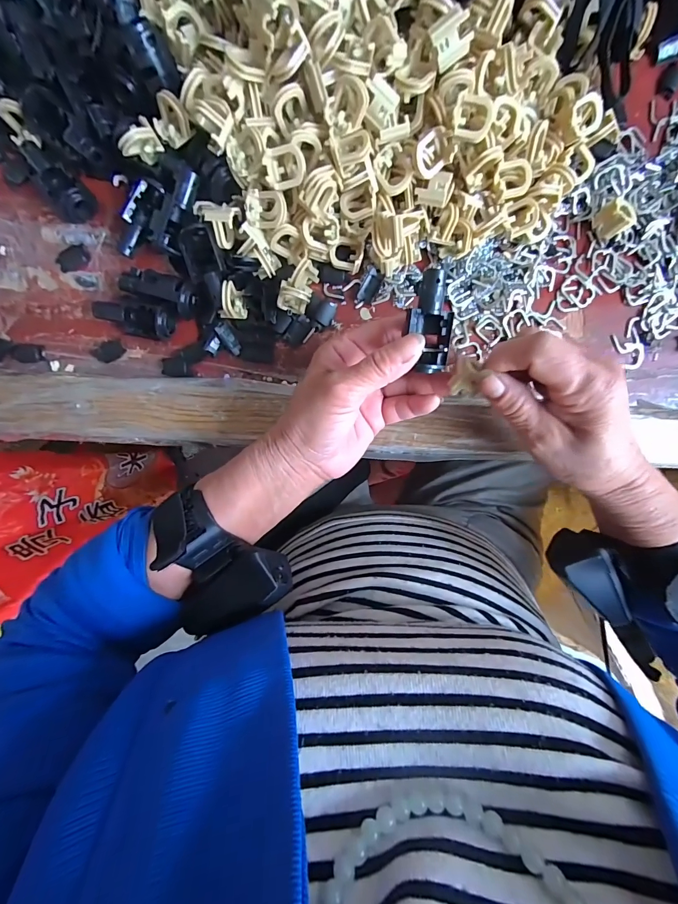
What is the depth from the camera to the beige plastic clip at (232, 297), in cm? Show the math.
Opposite edges: (231, 279), (231, 319)
Real size parallel to the image plane ≈ 2.8 cm
Size in pixels = 319 - 279 = 40 px
Focal length ≈ 360 px
Depth = focal length × real size / size in pixels = 360 × 2.8 / 40 = 25.2 cm
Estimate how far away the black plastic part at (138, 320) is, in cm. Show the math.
Opposite edges: (92, 310), (176, 326)
Real size parallel to the image plane ≈ 6.2 cm
Size in pixels = √((176 - 92)² + (326 - 310)²) = 86 px
Depth = focal length × real size / size in pixels = 360 × 6.2 / 86 = 26.0 cm
